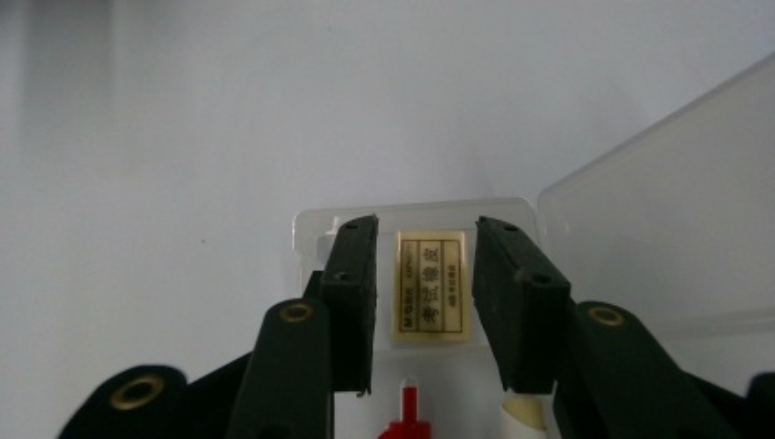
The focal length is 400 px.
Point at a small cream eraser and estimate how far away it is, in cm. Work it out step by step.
Position in the image: (432, 297)
Opposite edges: (432, 231), (432, 341)
Size in pixels = 341 − 231 = 110 px
Physical size ≈ 3.0 cm
Distance from the camera = focal length × physical size / size in pixels = 400 × 3.0 / 110 = 10.9 cm
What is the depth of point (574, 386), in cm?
6.4
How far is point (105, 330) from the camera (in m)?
0.13
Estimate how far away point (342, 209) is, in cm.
14.4
